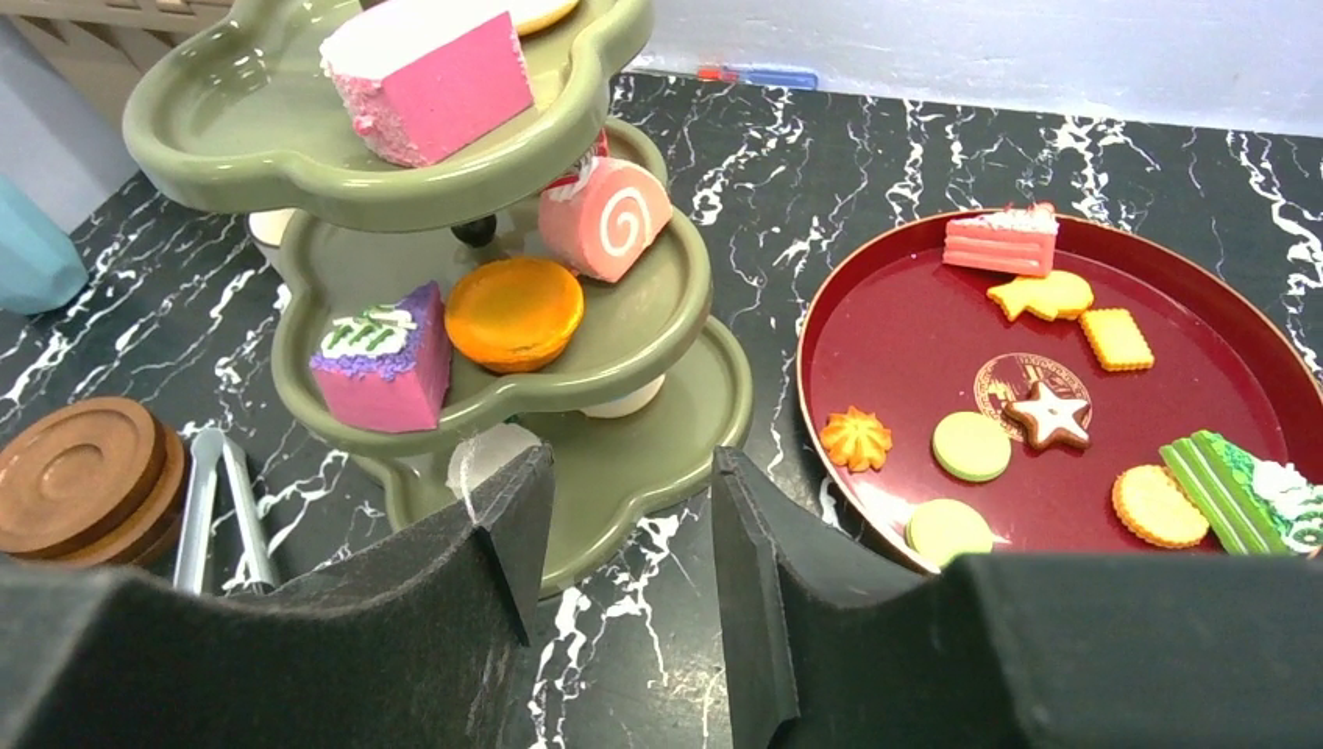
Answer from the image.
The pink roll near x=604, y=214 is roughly 5.8 cm across.
